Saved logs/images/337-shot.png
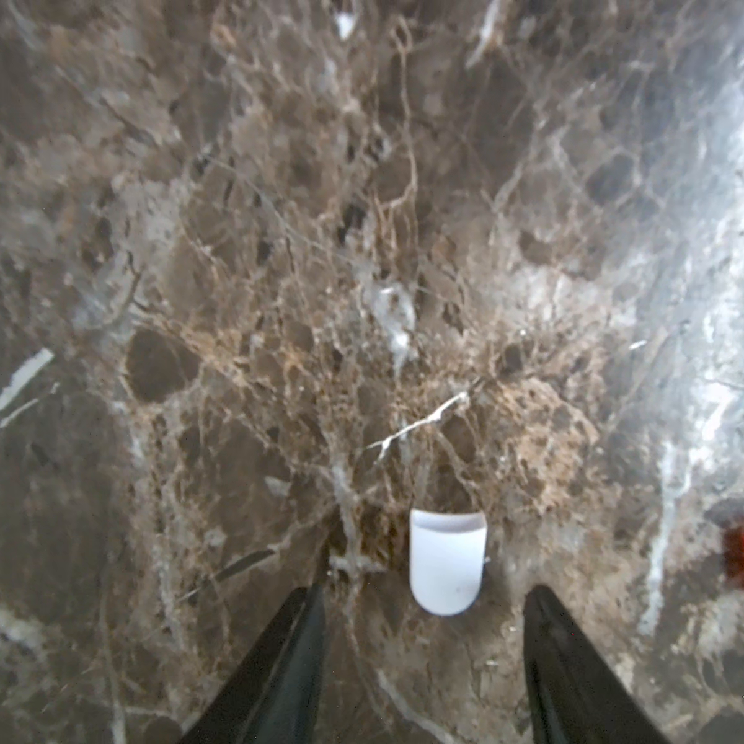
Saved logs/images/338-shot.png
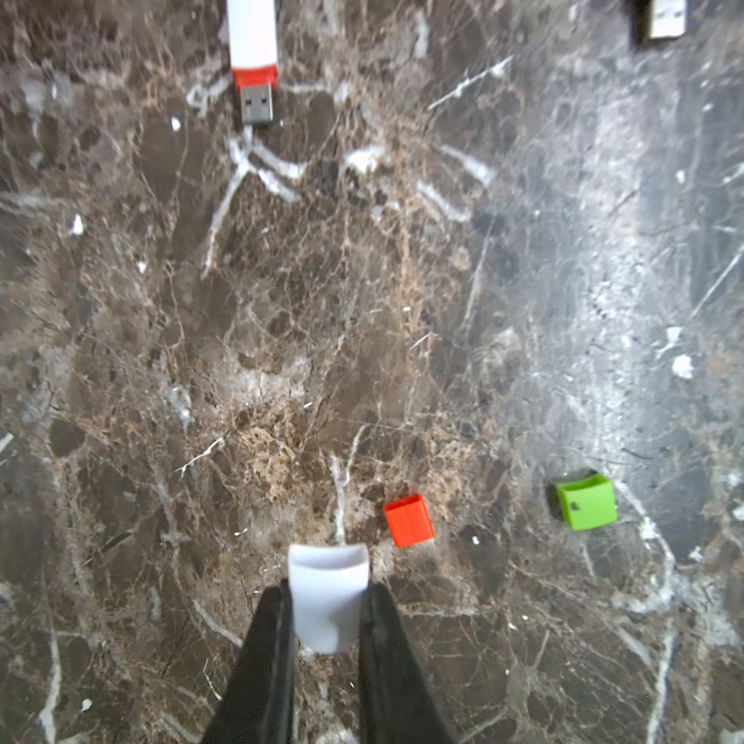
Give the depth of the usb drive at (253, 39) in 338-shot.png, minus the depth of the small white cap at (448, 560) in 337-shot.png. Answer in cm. 6.0 centimeters
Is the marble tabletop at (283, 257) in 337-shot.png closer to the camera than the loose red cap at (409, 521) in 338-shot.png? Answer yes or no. yes
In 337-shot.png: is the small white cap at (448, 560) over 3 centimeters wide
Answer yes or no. no
